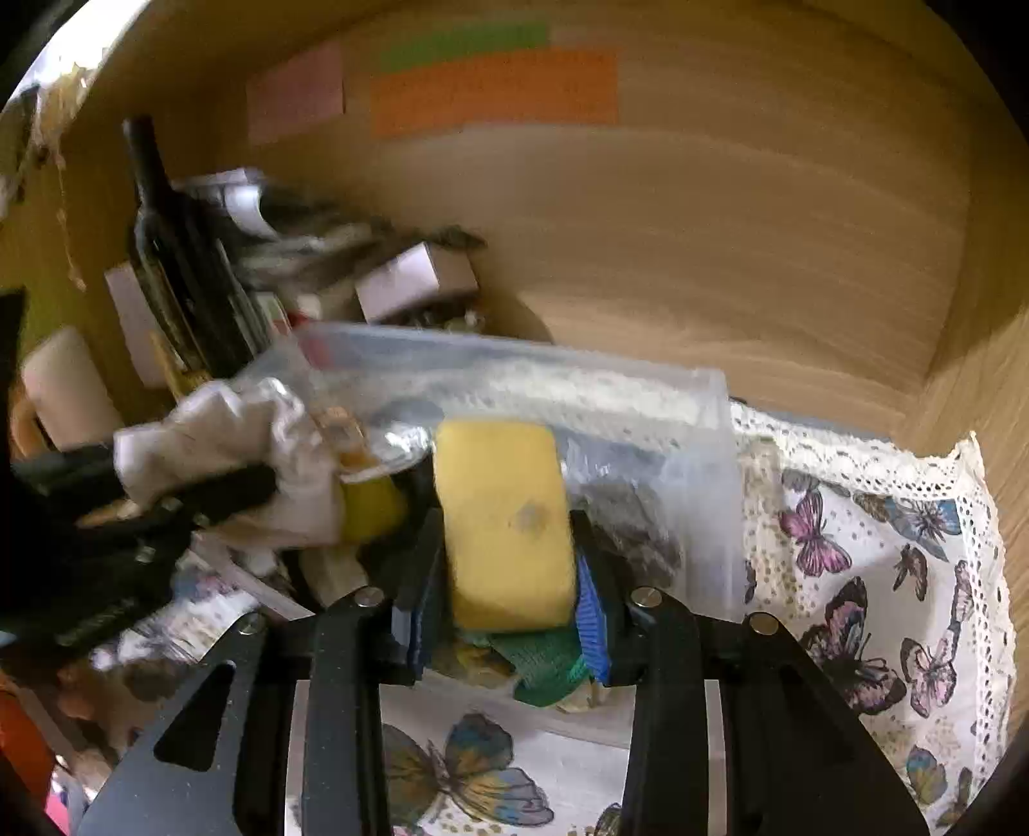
Judging by the image, how wide do you think the yellow sponge at pixel column 498, row 471 is?
3.4 centimeters.
Can you tell how far the yellow sponge at pixel column 498, row 471 is from the camera?
11.7 centimeters.
